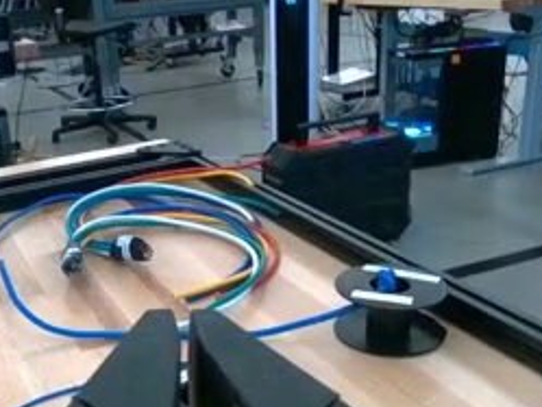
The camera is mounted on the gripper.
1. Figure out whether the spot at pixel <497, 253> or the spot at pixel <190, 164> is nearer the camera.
The spot at pixel <190, 164>.
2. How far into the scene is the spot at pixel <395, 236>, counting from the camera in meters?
About 2.66 m.
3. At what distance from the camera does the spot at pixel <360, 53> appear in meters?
About 4.89 m.
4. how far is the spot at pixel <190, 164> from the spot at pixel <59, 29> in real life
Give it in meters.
About 3.46 m.
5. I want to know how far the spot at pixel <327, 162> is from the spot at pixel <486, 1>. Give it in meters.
About 1.17 m.
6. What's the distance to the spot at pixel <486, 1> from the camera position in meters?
About 3.08 m.
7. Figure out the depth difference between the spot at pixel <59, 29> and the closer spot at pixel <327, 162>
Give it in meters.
About 1.52 m.
